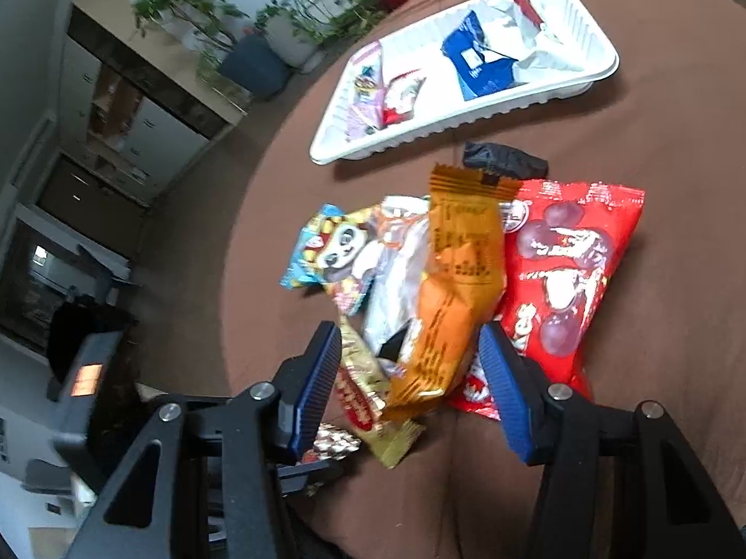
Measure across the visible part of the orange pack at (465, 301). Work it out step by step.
Real size ≈ 3.1 cm
Edges: (418, 292), (495, 308)
Size in the image = √((495 - 418)² + (308 - 292)²) = 79 px
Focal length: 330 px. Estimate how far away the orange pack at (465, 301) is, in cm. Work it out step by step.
Depth = focal length · real size / size in the image = 330 · 3.1 / 79 = 12.9 cm
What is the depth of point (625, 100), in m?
0.166
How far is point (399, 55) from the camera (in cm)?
33.7
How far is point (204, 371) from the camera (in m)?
1.376
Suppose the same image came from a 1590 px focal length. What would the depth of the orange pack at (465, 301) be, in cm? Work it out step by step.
Depth = focal length · real size / size in the image = 1590 · 3.1 / 79 = 62.4 cm
